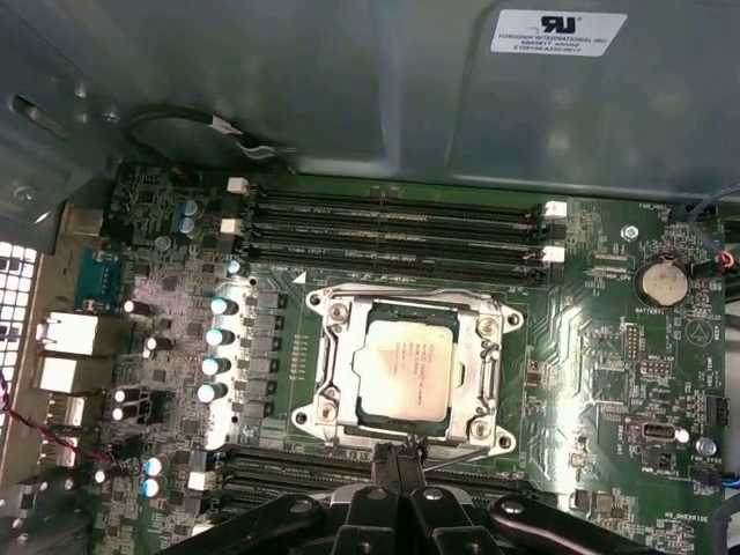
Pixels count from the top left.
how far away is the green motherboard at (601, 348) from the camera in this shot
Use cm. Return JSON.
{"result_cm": 21.4}

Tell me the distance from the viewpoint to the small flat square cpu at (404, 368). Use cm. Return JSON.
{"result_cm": 21.1}

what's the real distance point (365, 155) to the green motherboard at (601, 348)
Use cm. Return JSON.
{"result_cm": 14.3}

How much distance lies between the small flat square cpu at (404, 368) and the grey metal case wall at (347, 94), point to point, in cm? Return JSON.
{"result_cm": 11.9}

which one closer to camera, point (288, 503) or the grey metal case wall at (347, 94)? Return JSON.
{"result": "point (288, 503)"}

